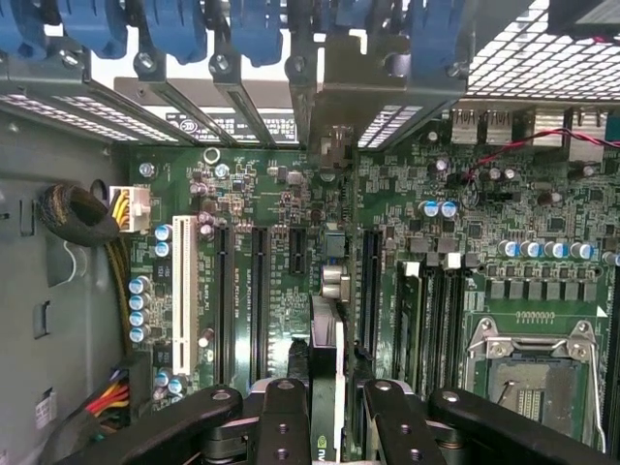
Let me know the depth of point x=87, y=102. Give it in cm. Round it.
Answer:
It's about 12 centimeters away.
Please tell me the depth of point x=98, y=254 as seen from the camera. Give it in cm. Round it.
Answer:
20 centimeters from the camera.
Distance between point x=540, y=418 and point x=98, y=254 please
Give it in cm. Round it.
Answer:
My estimate is 26 centimeters.
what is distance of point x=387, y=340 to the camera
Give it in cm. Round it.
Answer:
Somewhere near 22 centimeters.
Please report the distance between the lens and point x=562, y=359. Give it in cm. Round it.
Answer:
Roughly 21 centimeters from the viewpoint.
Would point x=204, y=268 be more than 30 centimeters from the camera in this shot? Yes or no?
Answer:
no
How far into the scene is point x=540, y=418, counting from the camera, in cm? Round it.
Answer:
22 centimeters or so.
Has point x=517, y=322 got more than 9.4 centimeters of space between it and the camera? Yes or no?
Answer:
yes
